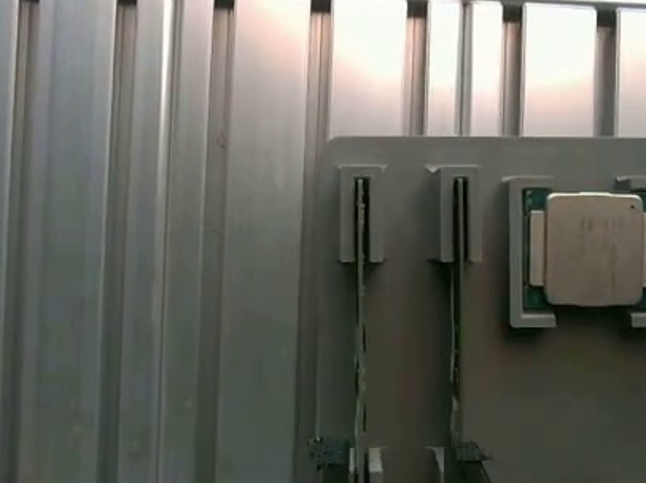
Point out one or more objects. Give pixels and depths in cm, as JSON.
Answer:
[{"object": "grey plastic holder tray", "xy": [575, 412], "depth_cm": 24.5}]

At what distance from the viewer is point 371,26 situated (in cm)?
25.6

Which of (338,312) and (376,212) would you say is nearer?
(376,212)

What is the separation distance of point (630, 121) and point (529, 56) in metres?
0.051

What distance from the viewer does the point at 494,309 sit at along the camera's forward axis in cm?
24.5

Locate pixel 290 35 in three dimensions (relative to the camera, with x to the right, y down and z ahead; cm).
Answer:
(-1.3, -8.5, 25.7)

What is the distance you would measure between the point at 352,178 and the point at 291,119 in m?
0.046

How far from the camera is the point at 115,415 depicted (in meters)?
0.260

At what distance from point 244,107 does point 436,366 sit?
0.427 ft

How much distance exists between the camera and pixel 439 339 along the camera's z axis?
0.809 ft

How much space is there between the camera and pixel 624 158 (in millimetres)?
245

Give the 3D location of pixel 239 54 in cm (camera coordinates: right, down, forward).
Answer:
(-3.4, -7.7, 25.8)

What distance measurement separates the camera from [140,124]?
260mm

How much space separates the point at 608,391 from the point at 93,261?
0.703 feet

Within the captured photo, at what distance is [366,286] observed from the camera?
249 mm

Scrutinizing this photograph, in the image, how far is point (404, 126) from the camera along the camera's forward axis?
0.256 m

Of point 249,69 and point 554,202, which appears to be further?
point 249,69
